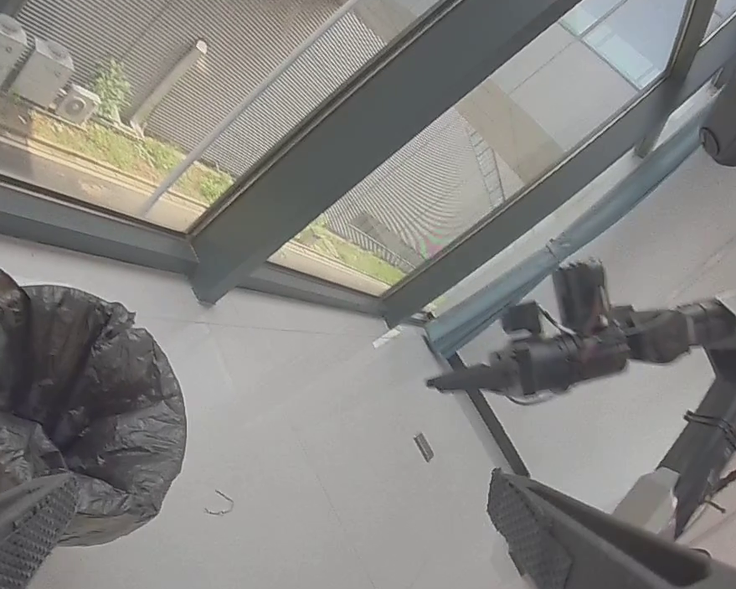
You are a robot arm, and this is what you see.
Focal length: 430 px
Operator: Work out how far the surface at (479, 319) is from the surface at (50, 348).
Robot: It's about 277.5 cm.
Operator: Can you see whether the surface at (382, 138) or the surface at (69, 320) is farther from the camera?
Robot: The farther one is the surface at (382, 138).
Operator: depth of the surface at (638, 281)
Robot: The camera is 283.0 cm from the surface at (638, 281).
